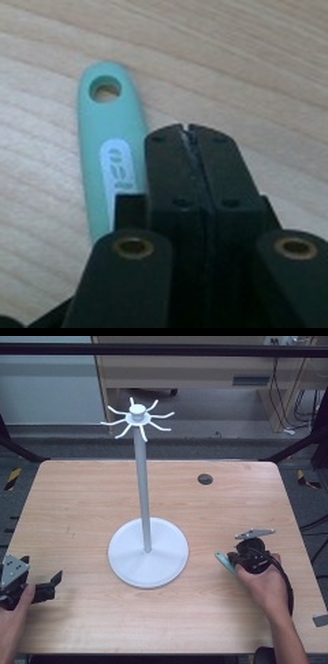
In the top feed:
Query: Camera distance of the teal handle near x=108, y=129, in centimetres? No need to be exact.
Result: about 10 cm
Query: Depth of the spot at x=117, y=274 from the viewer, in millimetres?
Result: about 66 mm
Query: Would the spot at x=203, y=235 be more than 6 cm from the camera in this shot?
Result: yep
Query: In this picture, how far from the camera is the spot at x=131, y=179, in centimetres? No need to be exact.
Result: about 9 cm
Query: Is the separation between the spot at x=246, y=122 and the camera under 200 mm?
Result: yep
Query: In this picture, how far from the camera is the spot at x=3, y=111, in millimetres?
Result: about 127 mm
